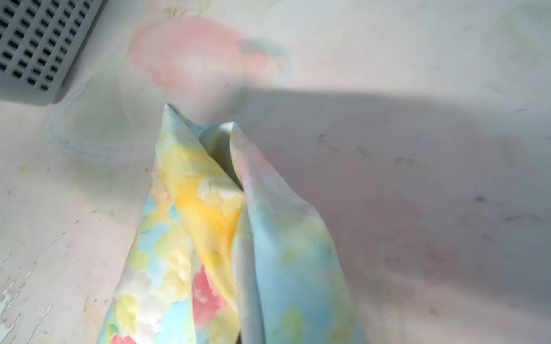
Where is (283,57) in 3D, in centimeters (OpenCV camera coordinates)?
(0.6, -8.9, 22.5)

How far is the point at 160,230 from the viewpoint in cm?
14.1

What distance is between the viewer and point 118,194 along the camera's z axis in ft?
0.802

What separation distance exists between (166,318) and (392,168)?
0.516ft

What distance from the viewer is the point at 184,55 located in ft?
0.844

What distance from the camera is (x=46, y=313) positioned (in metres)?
0.240

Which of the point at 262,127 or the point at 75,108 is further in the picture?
the point at 75,108

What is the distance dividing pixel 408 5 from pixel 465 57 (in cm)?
5.6

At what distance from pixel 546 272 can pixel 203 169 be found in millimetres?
186

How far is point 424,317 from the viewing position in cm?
15.9

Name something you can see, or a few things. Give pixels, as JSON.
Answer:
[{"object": "floral skirt", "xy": [230, 245]}]

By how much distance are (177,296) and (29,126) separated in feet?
1.042

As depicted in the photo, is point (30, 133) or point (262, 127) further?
point (30, 133)

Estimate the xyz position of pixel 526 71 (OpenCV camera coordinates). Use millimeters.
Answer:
(155, -59, 172)

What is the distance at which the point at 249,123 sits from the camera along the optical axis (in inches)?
8.65

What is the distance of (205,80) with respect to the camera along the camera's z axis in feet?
0.799

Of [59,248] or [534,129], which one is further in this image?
[59,248]

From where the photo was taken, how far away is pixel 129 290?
0.144 meters
